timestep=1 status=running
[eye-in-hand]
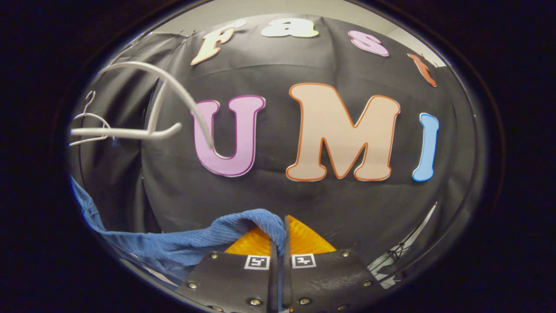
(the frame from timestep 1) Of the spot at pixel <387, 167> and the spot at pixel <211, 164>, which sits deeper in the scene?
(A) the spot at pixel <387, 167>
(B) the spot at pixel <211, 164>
B

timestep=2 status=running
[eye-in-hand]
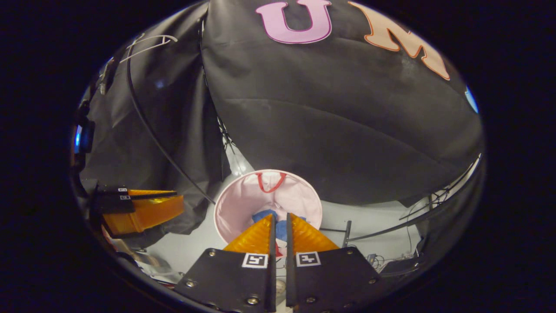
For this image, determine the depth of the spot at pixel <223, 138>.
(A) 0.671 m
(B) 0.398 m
A

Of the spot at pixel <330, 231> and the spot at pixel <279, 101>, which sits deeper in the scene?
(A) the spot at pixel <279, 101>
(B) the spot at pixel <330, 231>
B

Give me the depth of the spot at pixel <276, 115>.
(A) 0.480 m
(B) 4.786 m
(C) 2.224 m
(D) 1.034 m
A

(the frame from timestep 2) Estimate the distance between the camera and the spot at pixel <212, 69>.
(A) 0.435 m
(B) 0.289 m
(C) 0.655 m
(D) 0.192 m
A

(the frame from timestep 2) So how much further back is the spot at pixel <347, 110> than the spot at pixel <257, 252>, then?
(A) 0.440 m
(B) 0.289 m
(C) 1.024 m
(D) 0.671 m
B

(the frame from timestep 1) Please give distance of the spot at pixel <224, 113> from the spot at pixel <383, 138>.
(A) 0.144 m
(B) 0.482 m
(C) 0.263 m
B

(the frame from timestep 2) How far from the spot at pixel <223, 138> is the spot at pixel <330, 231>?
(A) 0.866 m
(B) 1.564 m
A

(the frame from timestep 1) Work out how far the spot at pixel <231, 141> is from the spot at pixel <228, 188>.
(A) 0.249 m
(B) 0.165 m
B

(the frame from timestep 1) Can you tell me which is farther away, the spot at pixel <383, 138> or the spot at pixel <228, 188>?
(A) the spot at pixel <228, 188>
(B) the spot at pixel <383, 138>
A

